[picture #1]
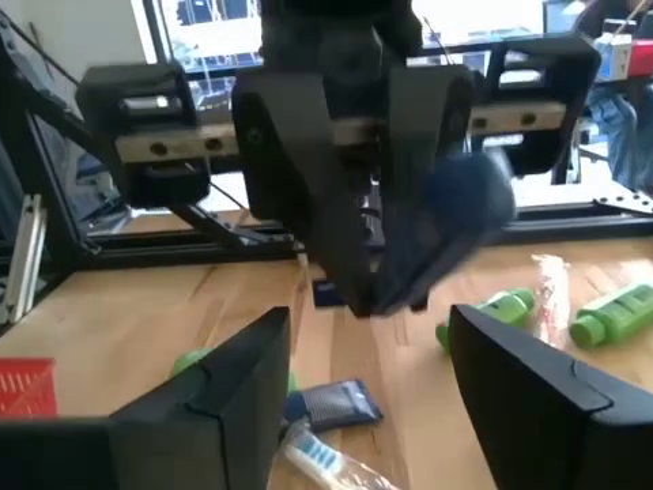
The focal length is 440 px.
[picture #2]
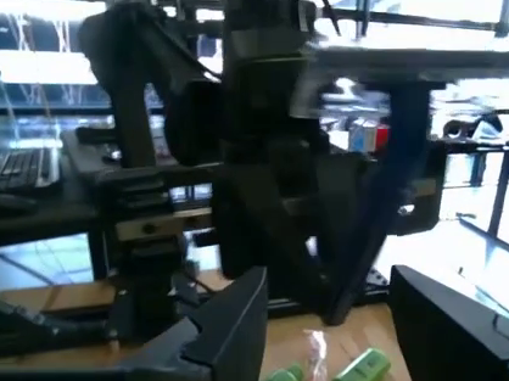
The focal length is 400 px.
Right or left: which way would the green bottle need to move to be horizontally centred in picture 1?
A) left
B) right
A
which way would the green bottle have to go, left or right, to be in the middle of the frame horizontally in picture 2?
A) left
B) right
A
